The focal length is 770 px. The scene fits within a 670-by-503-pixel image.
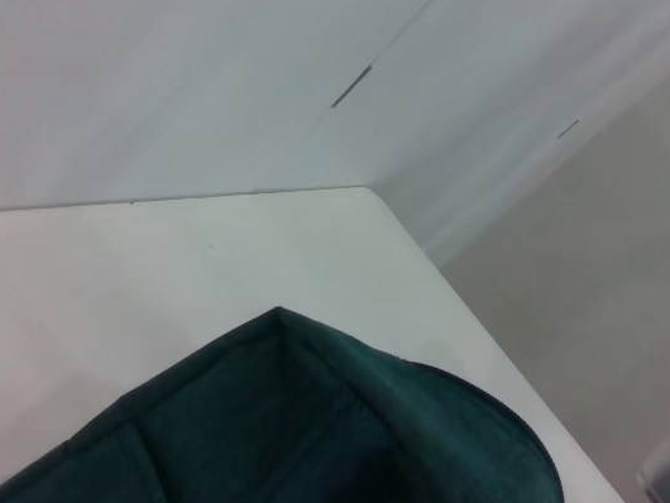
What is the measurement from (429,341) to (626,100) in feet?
2.627

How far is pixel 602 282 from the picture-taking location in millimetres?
1478

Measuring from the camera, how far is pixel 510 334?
156.7 centimetres

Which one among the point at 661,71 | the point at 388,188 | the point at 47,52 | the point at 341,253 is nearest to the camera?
the point at 47,52

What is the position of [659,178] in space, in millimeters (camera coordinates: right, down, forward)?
(583, -131, 1408)

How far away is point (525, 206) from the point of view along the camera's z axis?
1507 mm

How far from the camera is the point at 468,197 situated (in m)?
1.170

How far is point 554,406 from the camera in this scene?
1.559 meters

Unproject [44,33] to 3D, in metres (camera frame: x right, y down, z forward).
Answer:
(-0.123, -0.093, 0.327)

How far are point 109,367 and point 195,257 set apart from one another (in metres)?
0.135

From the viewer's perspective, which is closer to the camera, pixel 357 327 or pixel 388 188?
pixel 357 327

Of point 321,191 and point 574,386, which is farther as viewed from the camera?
point 574,386

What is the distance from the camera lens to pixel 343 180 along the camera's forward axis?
2.424ft

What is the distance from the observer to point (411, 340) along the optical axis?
0.681 meters

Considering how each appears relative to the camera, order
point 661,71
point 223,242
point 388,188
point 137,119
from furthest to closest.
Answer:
point 661,71, point 388,188, point 223,242, point 137,119

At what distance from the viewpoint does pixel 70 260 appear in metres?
0.443

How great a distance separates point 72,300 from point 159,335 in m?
0.057

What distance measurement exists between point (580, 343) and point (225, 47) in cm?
125.6

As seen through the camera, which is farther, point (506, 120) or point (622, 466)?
point (622, 466)

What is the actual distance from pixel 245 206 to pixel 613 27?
48.2 cm

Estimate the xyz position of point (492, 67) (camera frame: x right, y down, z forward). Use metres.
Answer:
(0.144, -0.169, 0.708)

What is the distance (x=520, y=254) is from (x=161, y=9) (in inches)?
49.55

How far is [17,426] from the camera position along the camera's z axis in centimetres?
35.0
